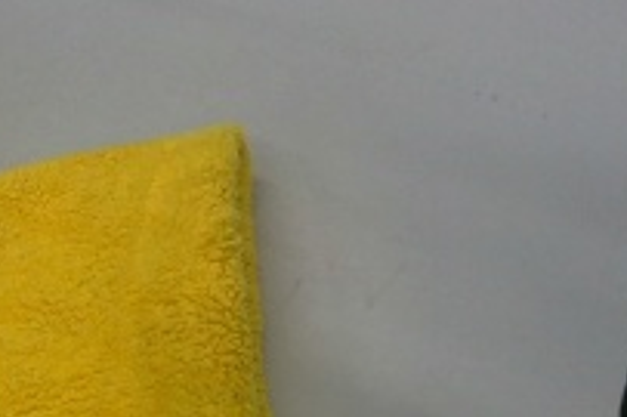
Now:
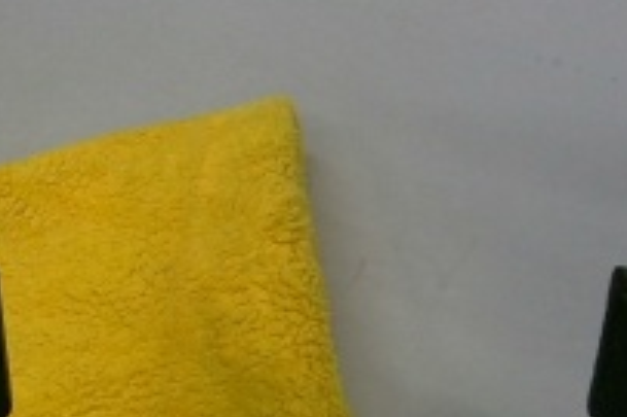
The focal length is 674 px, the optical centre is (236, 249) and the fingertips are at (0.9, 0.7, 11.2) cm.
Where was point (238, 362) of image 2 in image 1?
[164, 369]
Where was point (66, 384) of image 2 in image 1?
[12, 385]
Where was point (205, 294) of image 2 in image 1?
[142, 306]
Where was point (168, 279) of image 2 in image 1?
[112, 291]
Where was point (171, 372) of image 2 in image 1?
[106, 377]
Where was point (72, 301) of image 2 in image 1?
[24, 309]
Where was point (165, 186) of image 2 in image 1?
[116, 205]
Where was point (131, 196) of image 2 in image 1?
[86, 212]
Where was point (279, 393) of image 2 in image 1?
[197, 398]
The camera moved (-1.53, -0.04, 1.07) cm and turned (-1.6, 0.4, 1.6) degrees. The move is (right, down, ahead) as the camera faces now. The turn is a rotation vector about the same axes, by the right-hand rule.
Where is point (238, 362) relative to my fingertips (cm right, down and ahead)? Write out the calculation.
Match in image 1: (164, 369)
Lens distortion: small
With the camera's turn undone = (164, 369) rotated by (1.6, -0.4, -1.6) degrees = (163, 352)
Shift in x = 163 - 238 = -75 px
Pixels from centre = 163 - 236 = -73 px
Depth = (focal length * move right - pixels from centre * move ahead) / shift = (674 * (-1.53) - (-73) * 1.07) / (-75) = (-1031.22 - (-78.11)) / (-75) = -953.11 / (-75) = 12.7 cm
Right of the camera = (x - centre x) * depth / focal length = (238 - 236) * 12.7 / 674 = 0.0 cm
Down from the camera = (y - centre y) * depth / focal length = (362 - 249) * 12.7 / 674 = 2.1 cm
From the fingertips = (right, down, depth) - fingertips = (0.0, 2.1, 12.7) - (0.9, 0.7, 11.2) = (-0.9, 1.4, 1.5) cm
Would closing now pinch that exact spot? no
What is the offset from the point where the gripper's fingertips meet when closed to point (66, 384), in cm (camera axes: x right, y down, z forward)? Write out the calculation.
Match in image 1: (12, 385)
Lens distortion: small
With the camera's turn undone = (12, 385) rotated by (1.6, -0.4, -1.6) degrees = (12, 372)
Shift in x = 12 - 66 = -54 px
Pixels from centre = 12 - 236 = -224 px
Depth = (focal length * move right - pixels from centre * move ahead) / shift = (674 * (-1.53) - (-224) * 1.07) / (-54) = (-1031.22 - (-239.68)) / (-54) = -791.54 / (-54) = 14.7 cm
Right of the camera = (x - centre x) * depth / focal length = (66 - 236) * 14.7 / 674 = -3.7 cm
Down from the camera = (y - centre y) * depth / focal length = (384 - 249) * 14.7 / 674 = 2.9 cm
From the fingertips = (right, down, depth) - fingertips = (-3.7, 2.9, 14.7) - (0.9, 0.7, 11.2) = (-4.6, 2.2, 3.5) cm
Would closing now pinch that exact spot? no
